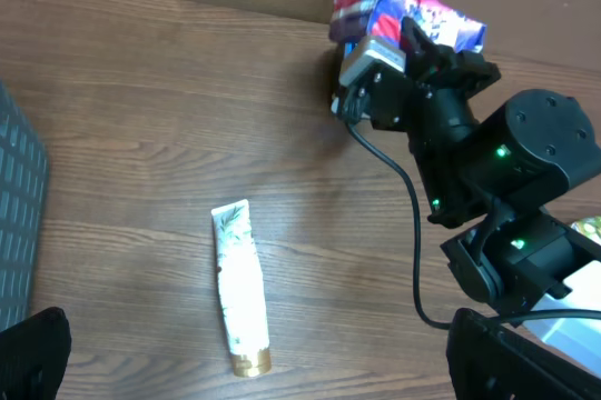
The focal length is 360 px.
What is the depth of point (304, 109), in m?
0.564
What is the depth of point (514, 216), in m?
0.264
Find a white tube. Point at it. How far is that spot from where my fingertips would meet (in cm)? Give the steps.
Where the fingertips would meet: pixel (250, 328), depth ≈ 9.5 cm
White tube: pixel (240, 281), depth ≈ 44.4 cm
Forward = object depth - fingertip depth = 44.4 - 9.5 = 34.9 cm
Right of the fingertips ≈ -1.5 cm
Down from the fingertips ≈ 6.5 cm
Distance = sqrt(forward^2 + right^2 + down^2) = sqrt(34.9^2 + (-1.5)^2 + 6.5^2) = 35.5 cm
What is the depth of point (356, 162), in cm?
55.5
